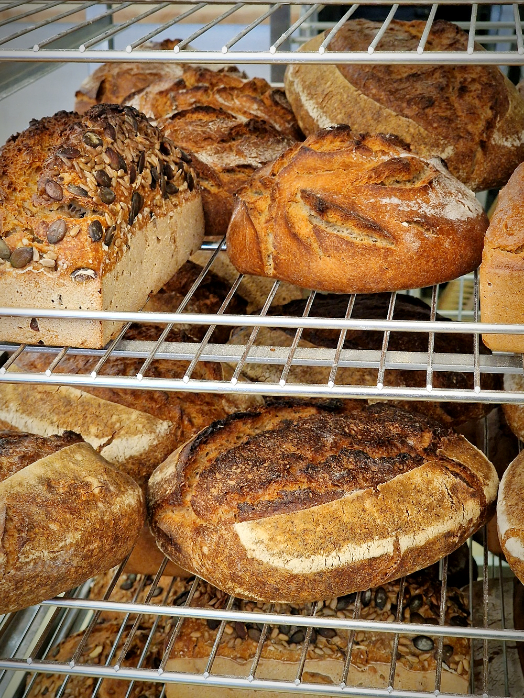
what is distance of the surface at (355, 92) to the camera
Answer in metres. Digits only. 0.966
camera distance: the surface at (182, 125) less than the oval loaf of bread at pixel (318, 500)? No.
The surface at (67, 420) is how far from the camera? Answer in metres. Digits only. 0.898
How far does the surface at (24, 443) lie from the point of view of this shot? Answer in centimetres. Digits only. 82.8
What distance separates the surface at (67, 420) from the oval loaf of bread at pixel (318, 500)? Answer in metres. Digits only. 0.234
